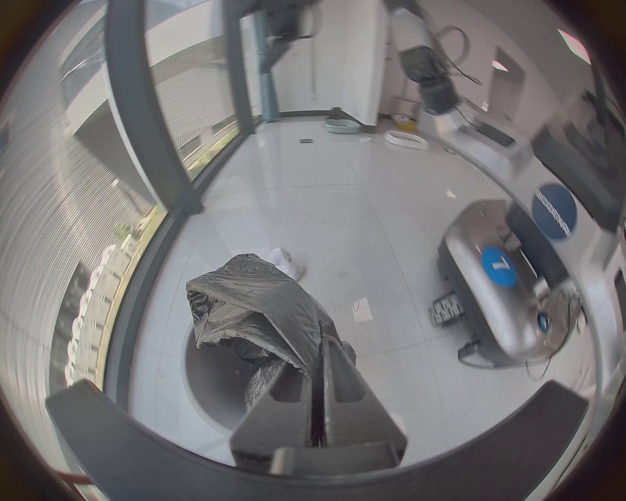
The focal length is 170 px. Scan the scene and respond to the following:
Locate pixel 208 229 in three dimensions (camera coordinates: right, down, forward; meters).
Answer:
(-0.461, -0.094, 0.678)

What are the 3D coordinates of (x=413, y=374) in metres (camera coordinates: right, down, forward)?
(0.256, 0.312, 0.331)

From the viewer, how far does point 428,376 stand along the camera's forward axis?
0.319 metres

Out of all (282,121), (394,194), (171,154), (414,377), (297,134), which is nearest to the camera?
(414,377)

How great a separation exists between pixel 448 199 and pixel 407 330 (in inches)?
33.39

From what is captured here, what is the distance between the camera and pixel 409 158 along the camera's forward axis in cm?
118.2

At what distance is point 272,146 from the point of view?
1.321 m

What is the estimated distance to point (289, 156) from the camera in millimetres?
1151

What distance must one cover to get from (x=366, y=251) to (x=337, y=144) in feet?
3.848

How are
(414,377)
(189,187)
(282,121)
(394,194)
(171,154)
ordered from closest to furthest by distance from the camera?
1. (414,377)
2. (171,154)
3. (189,187)
4. (394,194)
5. (282,121)

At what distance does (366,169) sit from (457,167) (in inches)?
40.89

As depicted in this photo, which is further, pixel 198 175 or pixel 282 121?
pixel 282 121

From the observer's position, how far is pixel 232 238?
64.0cm

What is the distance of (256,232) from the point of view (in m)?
0.656

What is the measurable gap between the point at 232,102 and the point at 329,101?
1587 millimetres

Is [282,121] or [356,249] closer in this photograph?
[356,249]

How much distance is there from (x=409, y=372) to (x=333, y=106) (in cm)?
321.5

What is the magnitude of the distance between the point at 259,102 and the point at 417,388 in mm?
3168

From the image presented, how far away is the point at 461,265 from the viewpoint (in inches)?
11.49

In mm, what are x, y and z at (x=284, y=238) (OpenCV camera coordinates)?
(-106, -48, 632)

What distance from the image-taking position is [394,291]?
0.482 m

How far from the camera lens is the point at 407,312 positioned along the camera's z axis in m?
0.437

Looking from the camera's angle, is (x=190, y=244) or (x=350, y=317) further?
(x=190, y=244)
